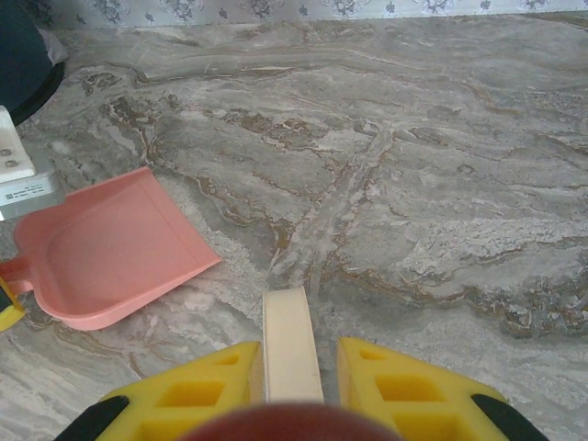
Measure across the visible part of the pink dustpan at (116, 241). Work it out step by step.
Real span ≈ 12.9 cm
Edges: (34, 290), (176, 207)
Span in pixels = √((176 - 34)² + (290 - 207)²) = 164 px
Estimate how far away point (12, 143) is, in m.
0.231
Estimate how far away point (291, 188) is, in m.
0.337
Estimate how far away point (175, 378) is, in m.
0.072
